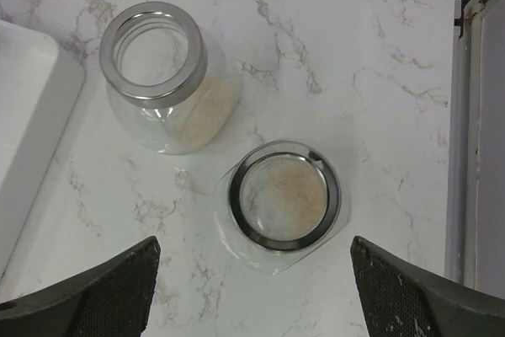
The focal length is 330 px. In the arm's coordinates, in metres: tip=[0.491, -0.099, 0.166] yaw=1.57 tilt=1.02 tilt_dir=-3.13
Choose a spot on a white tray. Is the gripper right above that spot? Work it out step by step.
White tray: at (28, 88)
Going straight down, the gripper lands at: (256, 245)
Offset right in the image ≈ -0.228 m
Offset up in the image ≈ 0.156 m
Image right, in the arm's axes = (cos(yaw), sin(yaw)) = (cos(1.57), sin(1.57)) = (0.001, 1.000)
Image up, in the arm's axes = (-sin(yaw), cos(yaw)) = (-1.000, 0.001)
Move = offset right × image right + offset up × image up = -0.228 × (0.001, 1.000) + 0.156 × (-1.000, 0.001) = (-0.156, -0.228) m
New position = tip + move = (0.491, -0.099) + (-0.156, -0.228) = (0.335, -0.327) m
Distance to move = √((-0.156)² + (-0.228)²) = 0.276 m
Lined up (within 0.02 m)? 0.276 ≥ 0.02, so no
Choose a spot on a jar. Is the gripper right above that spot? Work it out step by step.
Jar: at (173, 83)
Going straight down, the gripper lands at: (256, 245)
Offset right in the image ≈ -0.051 m
Offset up in the image ≈ 0.101 m
Image right, in the arm's axes = (cos(yaw), sin(yaw)) = (cos(1.57), sin(1.57)) = (0.001, 1.000)
Image up, in the arm's axes = (-sin(yaw), cos(yaw)) = (-1.000, 0.001)
Move = offset right × image right + offset up × image up = -0.051 × (0.001, 1.000) + 0.101 × (-1.000, 0.001) = (-0.101, -0.051) m
New position = tip + move = (0.491, -0.099) + (-0.101, -0.051) = (0.390, -0.150) m
Distance to move = √((-0.101)² + (-0.051)²) = 0.113 m
Lined up (within 0.02 m)? 0.113 ≥ 0.02, so no
